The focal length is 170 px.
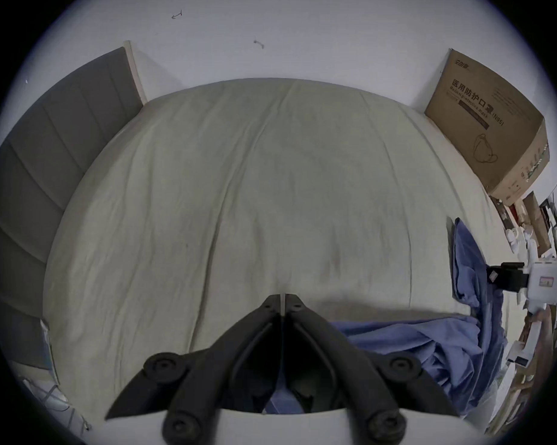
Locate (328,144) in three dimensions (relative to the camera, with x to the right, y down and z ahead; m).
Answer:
(0.095, -0.150, 0.298)

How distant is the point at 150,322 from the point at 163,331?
0.071 ft

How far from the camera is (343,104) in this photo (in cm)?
42.1

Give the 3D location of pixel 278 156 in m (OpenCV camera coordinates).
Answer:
(0.000, -0.110, 0.273)

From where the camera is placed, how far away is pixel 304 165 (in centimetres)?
26.4

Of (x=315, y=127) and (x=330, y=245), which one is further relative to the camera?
(x=315, y=127)

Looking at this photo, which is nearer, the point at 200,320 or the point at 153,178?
the point at 200,320

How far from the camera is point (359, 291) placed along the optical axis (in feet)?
0.560

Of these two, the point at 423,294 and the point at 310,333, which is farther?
the point at 423,294

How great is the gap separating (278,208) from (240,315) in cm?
13.7

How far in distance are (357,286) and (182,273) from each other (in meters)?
0.204

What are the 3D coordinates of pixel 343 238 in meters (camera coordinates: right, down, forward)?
(0.081, 0.020, 0.203)

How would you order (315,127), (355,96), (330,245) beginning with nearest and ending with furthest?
1. (330,245)
2. (315,127)
3. (355,96)

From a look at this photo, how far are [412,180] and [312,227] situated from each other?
25.0cm

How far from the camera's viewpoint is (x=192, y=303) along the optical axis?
0.160 meters

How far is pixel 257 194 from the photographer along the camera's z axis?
0.233m

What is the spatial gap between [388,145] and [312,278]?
1.169 ft

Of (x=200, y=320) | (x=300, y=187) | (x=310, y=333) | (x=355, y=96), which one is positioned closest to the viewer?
(x=310, y=333)

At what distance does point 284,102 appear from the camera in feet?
1.304

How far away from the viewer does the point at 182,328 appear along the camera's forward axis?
145 mm

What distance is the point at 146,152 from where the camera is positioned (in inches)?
11.59

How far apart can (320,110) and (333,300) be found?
0.440 m

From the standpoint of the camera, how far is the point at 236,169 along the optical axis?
25.6 cm
